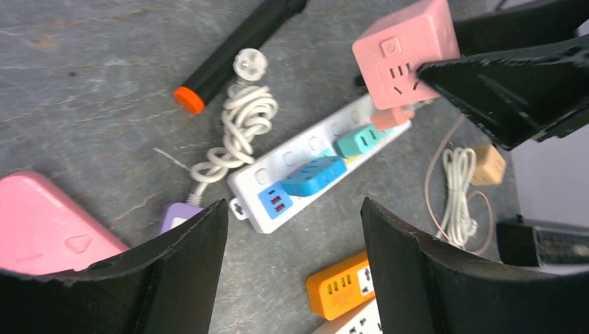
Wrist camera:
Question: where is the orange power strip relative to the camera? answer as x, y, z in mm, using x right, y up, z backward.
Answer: [51, -149, -374]

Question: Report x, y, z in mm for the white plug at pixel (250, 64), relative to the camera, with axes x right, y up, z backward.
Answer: [-54, 114, -328]

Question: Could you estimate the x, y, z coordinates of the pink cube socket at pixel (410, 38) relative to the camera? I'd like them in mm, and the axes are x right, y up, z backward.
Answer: [76, 89, -204]

